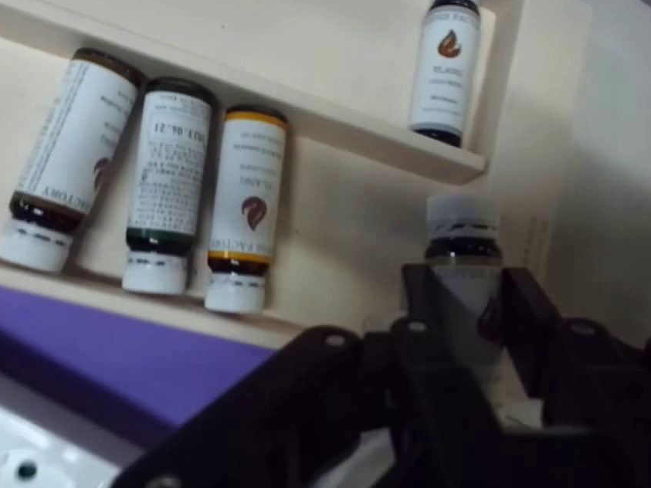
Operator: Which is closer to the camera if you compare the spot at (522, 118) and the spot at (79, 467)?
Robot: spot at (79, 467)
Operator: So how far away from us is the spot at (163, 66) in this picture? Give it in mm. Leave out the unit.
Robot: 208
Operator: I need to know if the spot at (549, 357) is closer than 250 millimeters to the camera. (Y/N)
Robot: Y
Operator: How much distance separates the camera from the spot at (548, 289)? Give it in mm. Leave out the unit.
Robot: 268
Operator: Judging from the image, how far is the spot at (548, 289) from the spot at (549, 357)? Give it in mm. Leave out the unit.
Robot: 153
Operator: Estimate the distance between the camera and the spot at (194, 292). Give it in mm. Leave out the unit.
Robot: 215
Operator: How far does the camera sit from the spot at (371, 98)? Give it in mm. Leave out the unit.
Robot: 247
